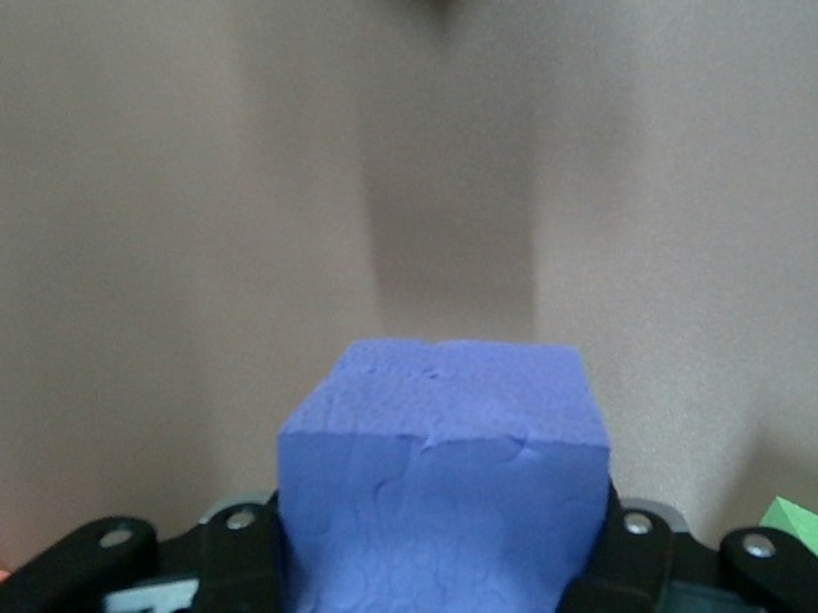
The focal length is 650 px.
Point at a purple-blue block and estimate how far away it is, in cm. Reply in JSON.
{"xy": [446, 465], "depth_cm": 11.1}
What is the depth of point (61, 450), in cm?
29.1
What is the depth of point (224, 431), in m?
0.28
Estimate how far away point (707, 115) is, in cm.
23.7
